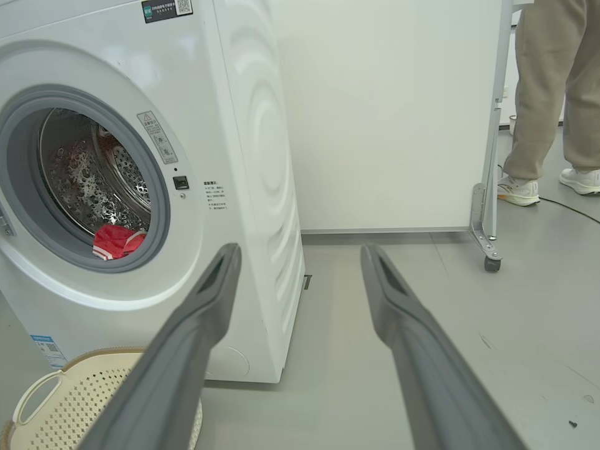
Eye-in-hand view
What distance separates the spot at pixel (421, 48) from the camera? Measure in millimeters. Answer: Around 936 mm.
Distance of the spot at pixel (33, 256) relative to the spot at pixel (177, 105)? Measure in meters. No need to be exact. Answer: It's about 0.49 m.
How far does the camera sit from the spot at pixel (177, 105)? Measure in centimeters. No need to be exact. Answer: 44 cm from the camera.
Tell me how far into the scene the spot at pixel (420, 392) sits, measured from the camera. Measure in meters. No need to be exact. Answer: I'd estimate 0.06 m.
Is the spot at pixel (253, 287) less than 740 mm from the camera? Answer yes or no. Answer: Yes
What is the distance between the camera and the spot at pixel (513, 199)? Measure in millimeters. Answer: I'd say 1495 mm.
